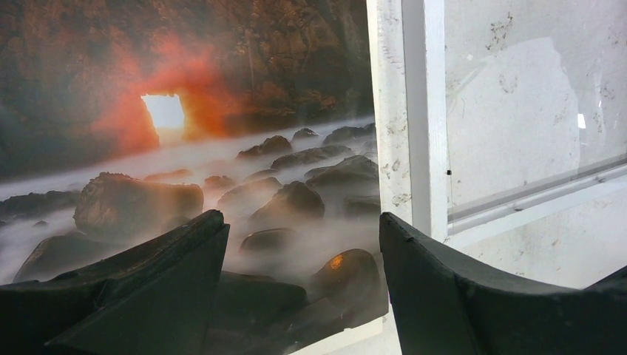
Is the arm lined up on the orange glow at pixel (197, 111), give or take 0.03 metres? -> no
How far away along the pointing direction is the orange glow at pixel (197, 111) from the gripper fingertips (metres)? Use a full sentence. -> Depth-wise, along the approach, the orange glow at pixel (197, 111) lies in front of the fingers by 0.084 metres.
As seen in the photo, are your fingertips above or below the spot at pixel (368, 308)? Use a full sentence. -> The fingertips appear above the spot at pixel (368, 308) in the photo.
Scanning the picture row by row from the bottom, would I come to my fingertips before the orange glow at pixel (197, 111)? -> Yes.
